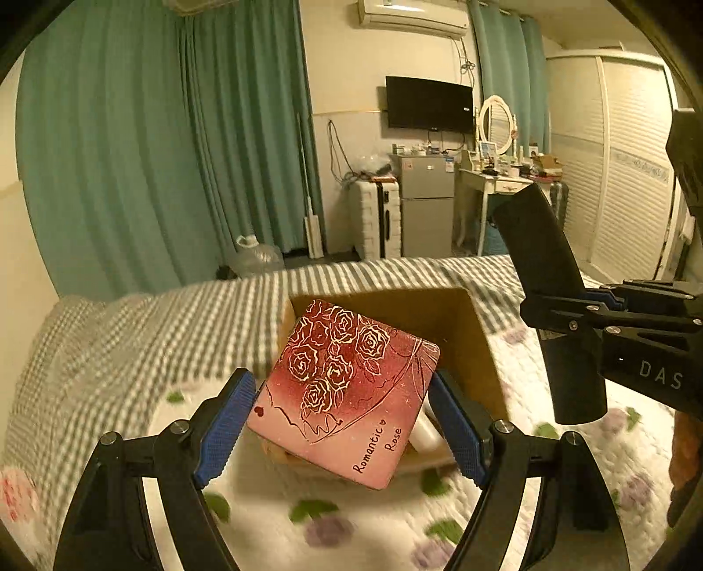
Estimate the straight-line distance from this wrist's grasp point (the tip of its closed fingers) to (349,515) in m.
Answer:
0.216

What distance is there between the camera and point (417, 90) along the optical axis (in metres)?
1.511

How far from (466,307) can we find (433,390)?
0.740 feet

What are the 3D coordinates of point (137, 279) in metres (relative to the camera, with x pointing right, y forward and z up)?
(-0.991, 1.037, 0.103)

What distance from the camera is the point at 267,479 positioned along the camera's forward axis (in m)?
0.250

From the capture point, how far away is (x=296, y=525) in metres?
0.209

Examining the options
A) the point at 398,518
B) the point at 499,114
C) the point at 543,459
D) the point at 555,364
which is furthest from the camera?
the point at 499,114

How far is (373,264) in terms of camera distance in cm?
54.4

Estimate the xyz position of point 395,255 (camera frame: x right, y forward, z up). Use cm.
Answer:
(38.4, 188.0, 32.3)

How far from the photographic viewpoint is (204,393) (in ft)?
1.048

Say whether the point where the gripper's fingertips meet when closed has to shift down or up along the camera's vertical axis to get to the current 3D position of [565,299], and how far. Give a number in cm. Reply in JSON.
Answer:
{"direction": "up", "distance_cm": 3.6}

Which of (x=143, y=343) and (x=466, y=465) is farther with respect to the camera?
(x=143, y=343)

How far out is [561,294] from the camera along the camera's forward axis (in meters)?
0.111

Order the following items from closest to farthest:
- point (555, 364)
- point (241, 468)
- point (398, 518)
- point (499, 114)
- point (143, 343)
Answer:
point (555, 364) < point (398, 518) < point (241, 468) < point (143, 343) < point (499, 114)

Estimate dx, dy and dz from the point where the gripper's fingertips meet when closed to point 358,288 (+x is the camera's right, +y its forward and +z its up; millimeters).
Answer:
(31, 356, 56)

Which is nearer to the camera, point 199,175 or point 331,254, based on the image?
point 199,175

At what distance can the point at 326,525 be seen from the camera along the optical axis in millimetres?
211

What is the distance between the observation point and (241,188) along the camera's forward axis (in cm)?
194.4

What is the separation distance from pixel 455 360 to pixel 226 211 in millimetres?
2172

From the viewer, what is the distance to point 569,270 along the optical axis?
106 mm

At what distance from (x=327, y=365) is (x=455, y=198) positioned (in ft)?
7.323

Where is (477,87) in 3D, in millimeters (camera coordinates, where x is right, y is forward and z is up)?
(1130, 1503, 1779)

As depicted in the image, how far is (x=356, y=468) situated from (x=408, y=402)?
3.5 cm

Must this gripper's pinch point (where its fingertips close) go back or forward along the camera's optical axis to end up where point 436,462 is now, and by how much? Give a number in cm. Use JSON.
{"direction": "forward", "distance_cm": 9.3}

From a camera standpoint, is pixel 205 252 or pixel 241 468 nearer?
pixel 241 468

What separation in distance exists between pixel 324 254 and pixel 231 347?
1.966m

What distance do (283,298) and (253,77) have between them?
6.610 ft
